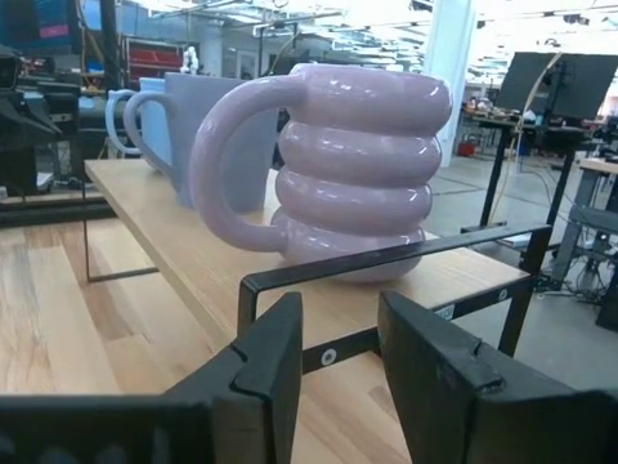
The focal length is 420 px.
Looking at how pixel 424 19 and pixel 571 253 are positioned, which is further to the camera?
pixel 424 19

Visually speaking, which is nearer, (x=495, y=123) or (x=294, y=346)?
(x=294, y=346)

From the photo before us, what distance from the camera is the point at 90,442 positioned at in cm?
3.6

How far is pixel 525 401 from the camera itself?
0.048m

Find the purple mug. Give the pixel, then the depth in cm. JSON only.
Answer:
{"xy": [357, 168], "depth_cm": 19.8}

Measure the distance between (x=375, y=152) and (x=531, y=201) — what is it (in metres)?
4.171

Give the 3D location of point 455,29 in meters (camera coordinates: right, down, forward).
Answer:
(1.665, -2.315, 4.800)

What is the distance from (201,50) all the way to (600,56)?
3.744 meters

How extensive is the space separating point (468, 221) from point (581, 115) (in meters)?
1.133

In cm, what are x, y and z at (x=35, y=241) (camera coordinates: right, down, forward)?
(-39.9, 1.4, 59.7)

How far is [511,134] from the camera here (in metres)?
2.792

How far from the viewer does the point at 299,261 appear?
222 mm

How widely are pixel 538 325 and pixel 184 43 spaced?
4.313m

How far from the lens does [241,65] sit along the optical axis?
4.603m

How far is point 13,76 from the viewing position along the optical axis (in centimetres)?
50.6

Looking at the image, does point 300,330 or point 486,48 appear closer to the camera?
point 300,330

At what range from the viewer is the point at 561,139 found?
2.587 m

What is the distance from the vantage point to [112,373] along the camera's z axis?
357 mm
